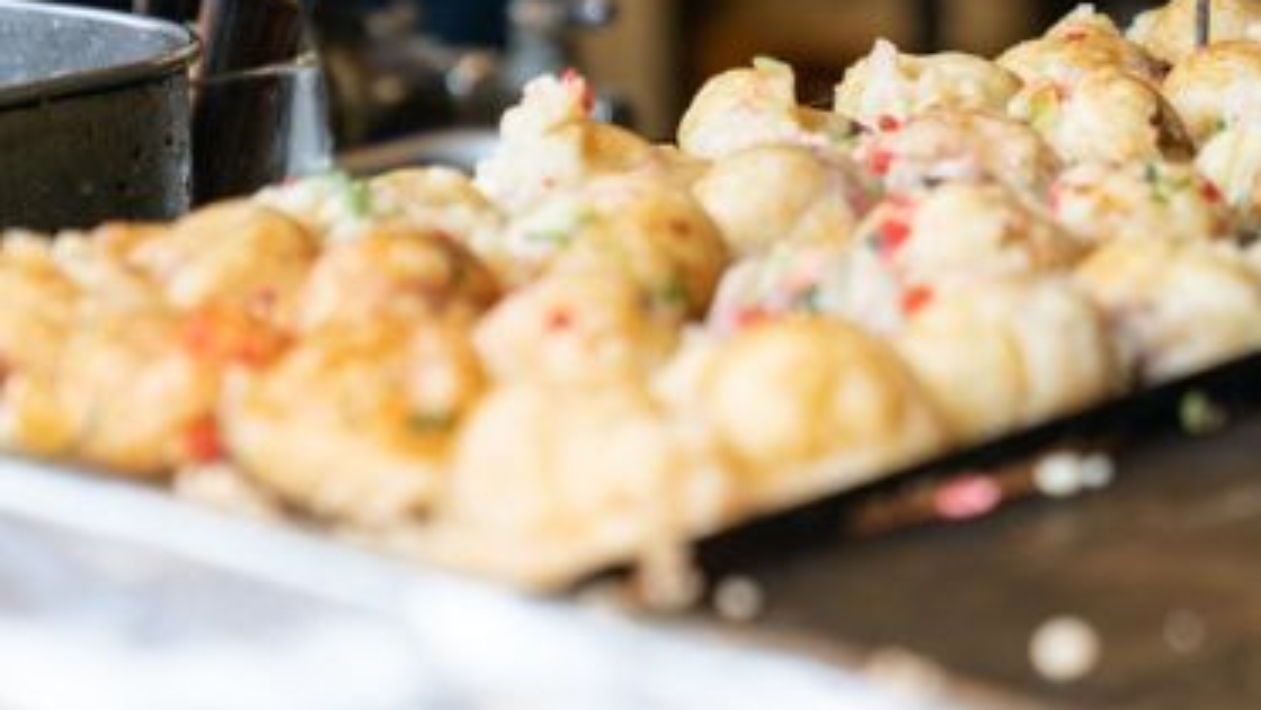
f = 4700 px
1. In this picture, how far from the camera is the spot at pixel (174,397)? Measure in cm. Use a full sentence.
Looking through the camera, the spot at pixel (174,397) is about 80.1 cm away.
2. Is the spot at pixel (360,69) located more distant from the camera compared to the takoyaki ball at (573,481)?
yes
3. How far from the camera would you say the spot at pixel (370,309) is? Measure in cm. Use a full sentence.
The depth at the spot at pixel (370,309) is 82.3 cm.
4. Checking: how far is the spot at pixel (451,410) from my camera right now? Measure in cm. Use a full sentence.
In this image, the depth of the spot at pixel (451,410) is roughly 79.7 cm.
5. how far the takoyaki ball at (573,481) from the spot at pixel (174,397)
Measure in cm. Use a full sentence.
In the real scene, the takoyaki ball at (573,481) and the spot at pixel (174,397) are separated by 8.0 cm, point to point.
